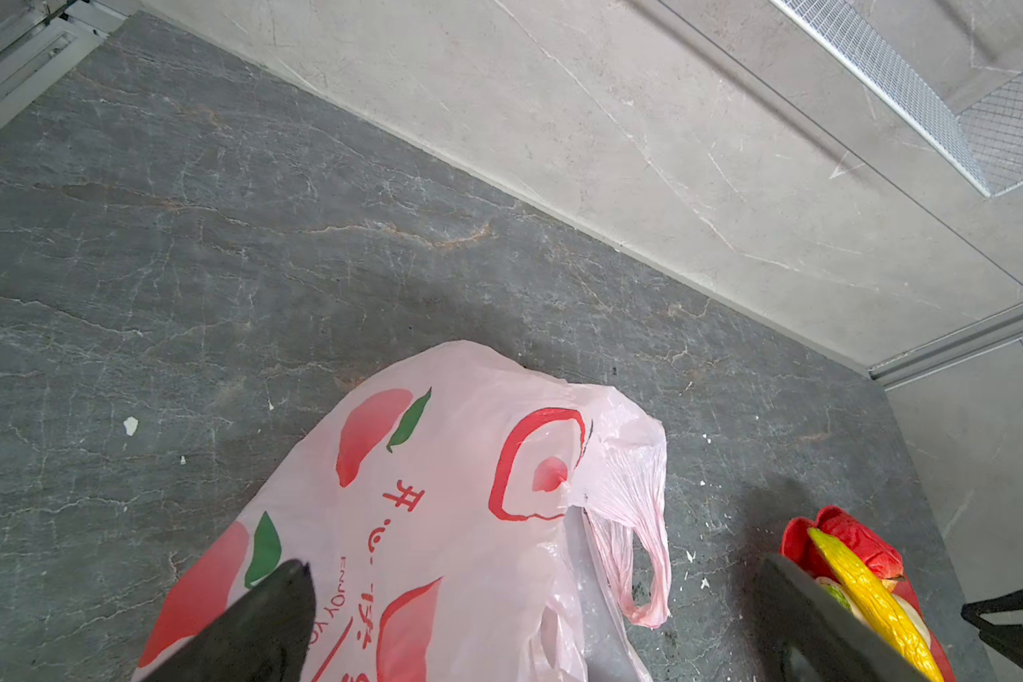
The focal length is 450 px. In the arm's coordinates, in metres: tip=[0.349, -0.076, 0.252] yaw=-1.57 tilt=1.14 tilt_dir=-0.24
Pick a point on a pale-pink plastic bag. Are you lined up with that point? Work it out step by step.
Pale-pink plastic bag: at (422, 496)
Where the gripper would land, going straight down: (420, 624)
Offset right in the picture: about 0.003 m
Offset up in the picture: about 0.047 m
Picture right, in the arm's axes = (cos(yaw), sin(yaw)) = (cos(-1.57), sin(-1.57)) = (0.001, -1.000)
Picture up, in the arm's axes = (-sin(yaw), cos(yaw)) = (1.000, 0.001)
Move = offset right * picture right + offset up * picture up = 0.003 * (0.001, -1.000) + 0.047 * (1.000, 0.001) = (0.047, -0.003) m
Target = tip + move = (0.349, -0.076) + (0.047, -0.003) = (0.396, -0.079) m
Distance to move = sqrt(0.047^2 + (-0.003)^2) = 0.047 m
Lined up (within 0.02 m)? 0.047 >= 0.02, so no
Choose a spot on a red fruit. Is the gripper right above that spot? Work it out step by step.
Red fruit: at (372, 421)
Where the gripper would land, going straight down: (420, 624)
Offset right in the picture: about -0.020 m
Offset up in the picture: about 0.090 m
Picture right, in the arm's axes = (cos(yaw), sin(yaw)) = (cos(-1.57), sin(-1.57)) = (0.001, -1.000)
Picture up, in the arm's axes = (-sin(yaw), cos(yaw)) = (1.000, 0.001)
Move = offset right * picture right + offset up * picture up = -0.020 * (0.001, -1.000) + 0.090 * (1.000, 0.001) = (0.090, 0.020) m
Target = tip + move = (0.349, -0.076) + (0.090, 0.020) = (0.439, -0.056) m
Distance to move = sqrt(0.090^2 + 0.020^2) = 0.092 m
Lined up (within 0.02 m)? 0.092 >= 0.02, so no
